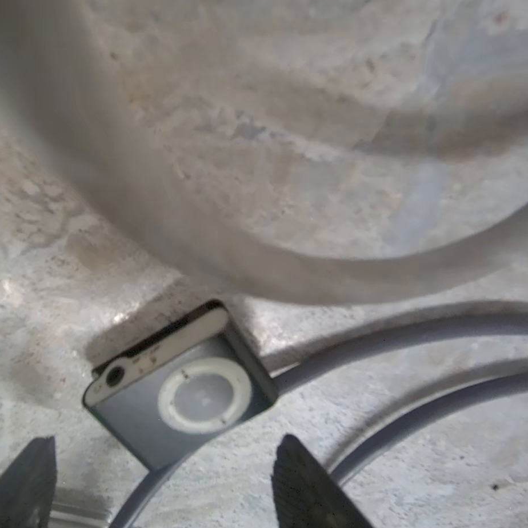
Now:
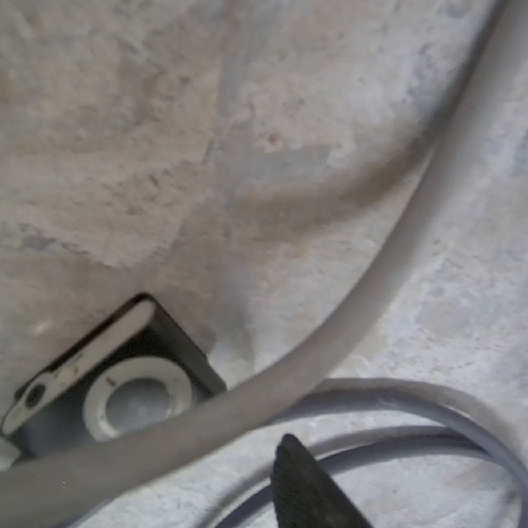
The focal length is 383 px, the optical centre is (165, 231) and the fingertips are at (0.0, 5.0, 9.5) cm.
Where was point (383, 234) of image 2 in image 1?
out of view
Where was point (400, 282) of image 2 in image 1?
out of view
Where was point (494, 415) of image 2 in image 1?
out of view
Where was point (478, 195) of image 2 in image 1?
out of view
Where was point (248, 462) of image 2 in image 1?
[402, 382]
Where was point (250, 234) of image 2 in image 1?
[454, 128]
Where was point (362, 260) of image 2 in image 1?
out of view
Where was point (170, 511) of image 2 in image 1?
[317, 426]
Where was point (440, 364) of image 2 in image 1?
out of view
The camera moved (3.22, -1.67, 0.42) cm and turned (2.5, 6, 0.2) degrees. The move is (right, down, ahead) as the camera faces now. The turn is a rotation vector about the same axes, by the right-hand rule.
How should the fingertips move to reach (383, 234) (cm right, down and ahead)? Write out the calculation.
Match in image 1: out of view, so can't triangulate
Estimated depth ≈ 8.5 cm
Right of the camera = (x - centre x) * depth / focal length = (383 - 165) * 8.5 / 383 = 4.8 cm
Down from the camera = (y - centre y) * depth / focal length = (234 - 231) * 8.5 / 383 = 0.1 cm
From the fingertips = (right, down, depth) - fingertips = (4.8, 0.1, 8.5) - (0.0, 5.0, 9.5) = (4.8, -4.9, -1.0) cm
Between the fingers? no
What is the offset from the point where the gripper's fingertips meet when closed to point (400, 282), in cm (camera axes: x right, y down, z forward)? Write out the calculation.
Match in image 1: out of view, so can't triangulate
Estimated depth ≈ 8.6 cm
Right of the camera = (x - centre x) * depth / focal length = (400 - 165) * 8.6 / 383 = 5.3 cm
Down from the camera = (y - centre y) * depth / focal length = (282 - 231) * 8.6 / 383 = 1.1 cm
From the fingertips = (right, down, depth) - fingertips = (5.3, 1.1, 8.6) - (0.0, 5.0, 9.5) = (5.3, -3.9, -0.9) cm
Between the fingers? no
